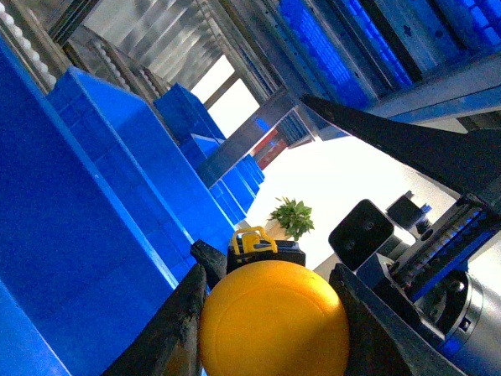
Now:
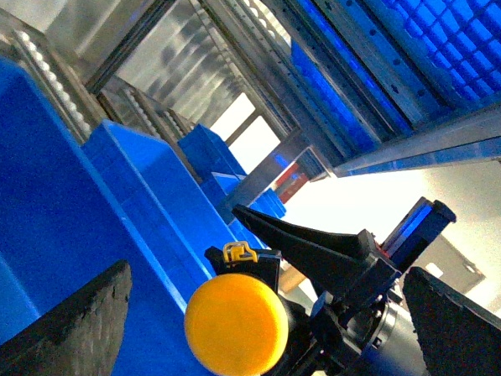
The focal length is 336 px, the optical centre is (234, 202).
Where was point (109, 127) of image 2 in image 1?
[77, 77]
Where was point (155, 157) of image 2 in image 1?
[130, 114]
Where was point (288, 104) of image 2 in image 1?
[274, 60]
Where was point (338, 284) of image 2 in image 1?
moved
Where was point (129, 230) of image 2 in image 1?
[103, 189]
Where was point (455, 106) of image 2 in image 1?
[473, 50]
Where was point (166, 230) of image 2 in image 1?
[145, 191]
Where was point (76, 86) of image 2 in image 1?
[38, 32]
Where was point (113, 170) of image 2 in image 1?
[83, 125]
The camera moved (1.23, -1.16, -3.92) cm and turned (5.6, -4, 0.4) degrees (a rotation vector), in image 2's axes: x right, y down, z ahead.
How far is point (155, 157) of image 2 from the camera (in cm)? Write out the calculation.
Same point in image 1: (130, 114)
Lens distortion: small
Corrected for the turn = (130, 114) rotated by (-5.6, 4, -0.4) degrees = (157, 150)
Disparity in y = 150 - 157 = -7 px, too small to triangulate
Depth ≈ 85.2 cm
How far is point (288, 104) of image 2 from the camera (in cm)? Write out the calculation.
Same point in image 1: (274, 60)
Lens distortion: small
Corrected for the turn = (274, 60) rotated by (-5.6, 4, -0.4) degrees = (295, 96)
Disparity in y = 96 - 104 = -8 px, too small to triangulate
Depth ≈ 88.6 cm
